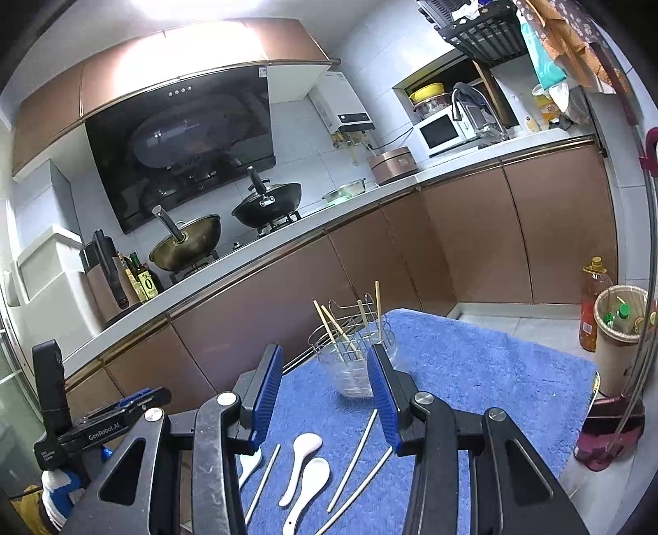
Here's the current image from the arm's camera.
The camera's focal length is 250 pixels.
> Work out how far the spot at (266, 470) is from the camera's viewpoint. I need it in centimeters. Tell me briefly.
Its depth is about 32.8 cm.
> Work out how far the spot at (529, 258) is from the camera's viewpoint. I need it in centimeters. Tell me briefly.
Its depth is about 80.2 cm.
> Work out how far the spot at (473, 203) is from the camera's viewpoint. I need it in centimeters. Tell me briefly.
Its depth is about 91.4 cm.
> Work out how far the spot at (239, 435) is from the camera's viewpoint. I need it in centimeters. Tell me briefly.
Its depth is about 6.8 cm.
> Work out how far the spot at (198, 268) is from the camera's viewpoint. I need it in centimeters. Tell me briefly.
Its depth is about 86.8 cm.
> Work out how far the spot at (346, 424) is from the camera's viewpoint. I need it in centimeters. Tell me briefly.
Its depth is about 38.2 cm.
